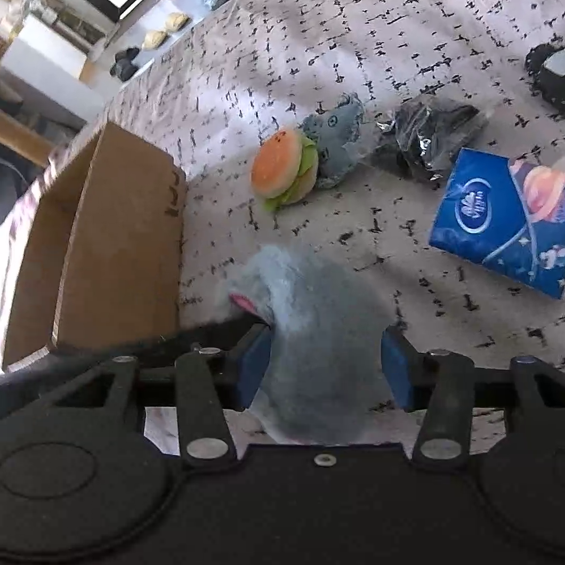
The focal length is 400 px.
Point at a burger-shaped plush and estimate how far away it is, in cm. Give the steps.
Location: (285, 162)
Edges: (255, 194), (315, 143)
Size in pixels = sqrt((315 - 255)**2 + (194 - 143)**2) = 79 px
Actual size ~ 5.3 cm
Distance from the camera = focal length * actual size / size in pixels = 400 * 5.3 / 79 = 26.8 cm
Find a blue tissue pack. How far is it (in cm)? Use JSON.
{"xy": [516, 217], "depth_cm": 15.7}
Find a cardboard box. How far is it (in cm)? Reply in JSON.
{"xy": [99, 273], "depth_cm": 24.0}
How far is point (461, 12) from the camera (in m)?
0.28
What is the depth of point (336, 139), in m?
0.26
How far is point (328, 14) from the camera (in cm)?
36.8
